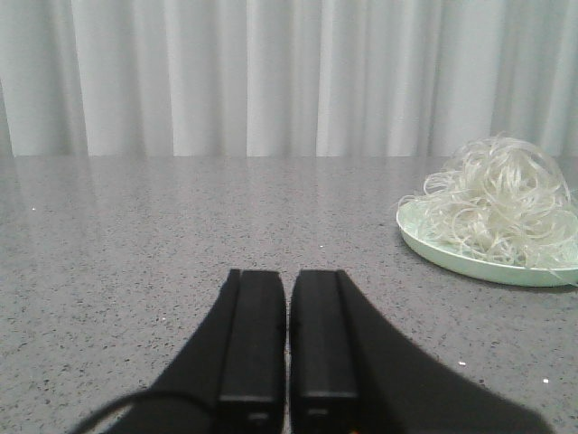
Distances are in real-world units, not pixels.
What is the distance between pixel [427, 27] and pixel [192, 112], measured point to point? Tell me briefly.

The distance is about 42.3 centimetres.

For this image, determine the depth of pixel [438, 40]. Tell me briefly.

Somewhere near 75.7 centimetres.

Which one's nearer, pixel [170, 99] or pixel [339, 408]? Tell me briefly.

Pretty sure it's pixel [339, 408].

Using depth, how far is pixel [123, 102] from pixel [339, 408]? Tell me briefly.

The distance is about 79.6 centimetres.

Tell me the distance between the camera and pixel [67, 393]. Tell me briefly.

Close to 23.9 centimetres.

